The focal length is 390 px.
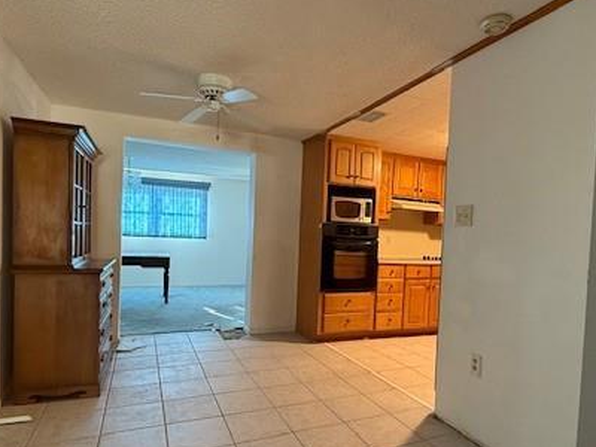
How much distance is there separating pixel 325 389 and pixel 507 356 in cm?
135

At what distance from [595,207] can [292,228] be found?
331 centimetres

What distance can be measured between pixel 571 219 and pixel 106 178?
3847 millimetres

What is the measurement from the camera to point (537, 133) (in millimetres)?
1889

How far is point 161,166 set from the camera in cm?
739

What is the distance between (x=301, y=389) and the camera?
9.17 feet

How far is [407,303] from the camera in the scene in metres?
4.51

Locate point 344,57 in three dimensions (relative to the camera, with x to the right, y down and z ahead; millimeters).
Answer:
(300, -1018, 2508)

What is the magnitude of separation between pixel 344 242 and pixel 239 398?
2.09 metres

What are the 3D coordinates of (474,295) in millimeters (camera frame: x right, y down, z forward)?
(1018, 421, 2183)

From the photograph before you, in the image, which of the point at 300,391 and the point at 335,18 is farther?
the point at 300,391

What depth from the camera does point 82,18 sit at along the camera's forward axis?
223cm

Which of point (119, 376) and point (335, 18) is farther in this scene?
point (119, 376)

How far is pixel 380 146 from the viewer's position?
4551 mm

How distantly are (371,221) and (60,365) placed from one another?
10.4 ft

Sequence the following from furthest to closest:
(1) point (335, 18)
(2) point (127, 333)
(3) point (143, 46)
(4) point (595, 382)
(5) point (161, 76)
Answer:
(2) point (127, 333) > (5) point (161, 76) > (3) point (143, 46) > (1) point (335, 18) > (4) point (595, 382)

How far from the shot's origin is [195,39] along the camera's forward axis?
2.39m

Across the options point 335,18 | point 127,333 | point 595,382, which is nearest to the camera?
point 595,382

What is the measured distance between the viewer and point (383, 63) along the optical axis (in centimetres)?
256

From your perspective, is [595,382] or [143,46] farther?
[143,46]

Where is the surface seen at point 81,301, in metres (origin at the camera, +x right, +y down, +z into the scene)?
(-1.45, 0.54, 2.66)

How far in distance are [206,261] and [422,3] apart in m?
7.25

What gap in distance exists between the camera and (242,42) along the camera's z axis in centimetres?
239
